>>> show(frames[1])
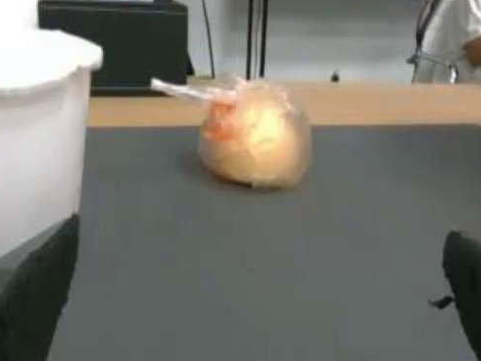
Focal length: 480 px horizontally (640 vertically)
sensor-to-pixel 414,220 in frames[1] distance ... 41.2cm
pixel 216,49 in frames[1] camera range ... 297.9cm
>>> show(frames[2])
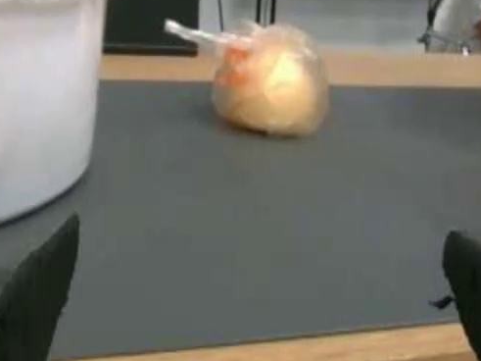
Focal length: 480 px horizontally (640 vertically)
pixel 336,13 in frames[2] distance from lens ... 306.4cm
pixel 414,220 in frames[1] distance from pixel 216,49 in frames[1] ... 265.7cm
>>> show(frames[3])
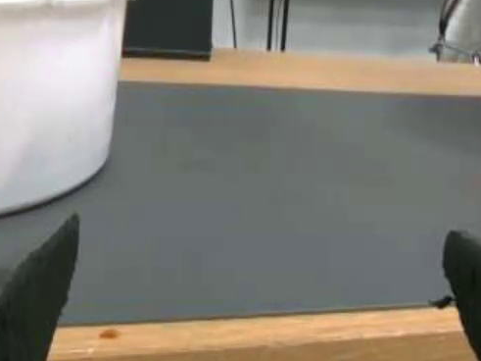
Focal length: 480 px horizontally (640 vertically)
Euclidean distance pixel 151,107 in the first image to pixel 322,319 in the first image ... 42.8cm
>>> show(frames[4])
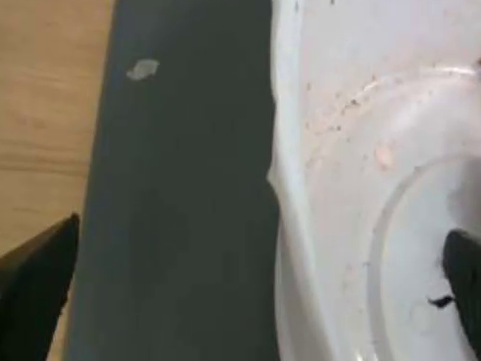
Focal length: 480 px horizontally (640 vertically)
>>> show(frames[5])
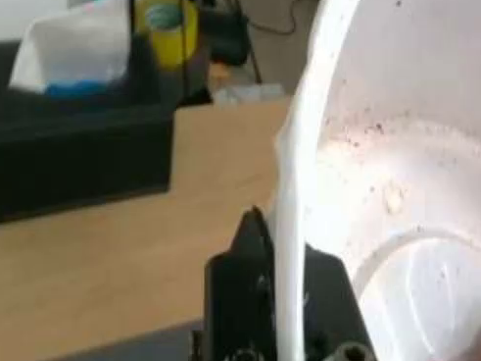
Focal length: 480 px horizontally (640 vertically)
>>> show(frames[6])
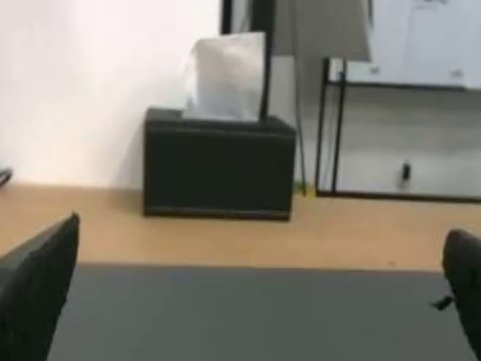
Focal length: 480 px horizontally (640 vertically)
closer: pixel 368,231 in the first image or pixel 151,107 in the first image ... pixel 368,231 in the first image
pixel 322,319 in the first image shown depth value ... 28.9cm
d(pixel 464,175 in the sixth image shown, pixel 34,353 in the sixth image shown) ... 336.5cm
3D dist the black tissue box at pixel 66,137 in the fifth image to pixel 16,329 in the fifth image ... 15.8cm
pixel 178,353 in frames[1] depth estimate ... 25.6cm
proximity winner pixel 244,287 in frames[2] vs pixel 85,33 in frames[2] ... pixel 244,287 in frames[2]
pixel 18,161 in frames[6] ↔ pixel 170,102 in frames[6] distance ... 24.2cm
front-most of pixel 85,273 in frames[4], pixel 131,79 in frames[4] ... pixel 85,273 in frames[4]
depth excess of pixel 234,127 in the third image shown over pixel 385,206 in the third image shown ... 11.6cm
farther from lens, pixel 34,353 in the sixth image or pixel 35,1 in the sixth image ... pixel 35,1 in the sixth image
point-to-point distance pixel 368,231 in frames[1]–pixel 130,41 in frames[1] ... 43.3cm
